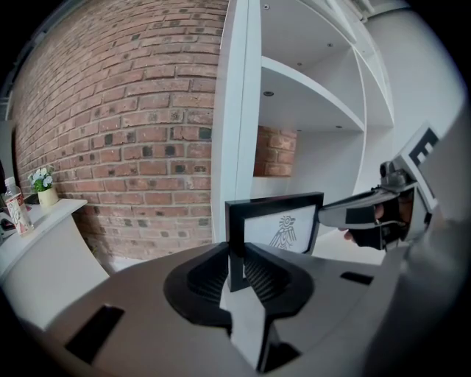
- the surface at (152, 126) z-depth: 0.30 m
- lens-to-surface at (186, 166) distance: 0.37 m
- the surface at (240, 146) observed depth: 0.09 m
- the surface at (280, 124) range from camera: 0.26 m
